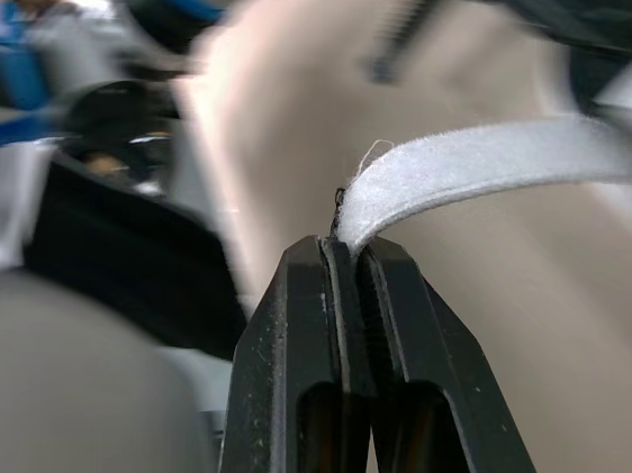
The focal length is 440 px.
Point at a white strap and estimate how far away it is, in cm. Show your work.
Pixel: (481, 164)
Endpoints: (343, 206), (629, 141)
Size in pixels = sqrt((629 - 343)**2 + (206 - 141)**2) = 293 px
True size ~ 5.3 cm
Depth = focal length * true size / size in pixels = 440 * 5.3 / 293 = 8.0 cm
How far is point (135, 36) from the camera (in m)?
0.219
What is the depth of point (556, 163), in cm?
7.4
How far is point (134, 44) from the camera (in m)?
0.221
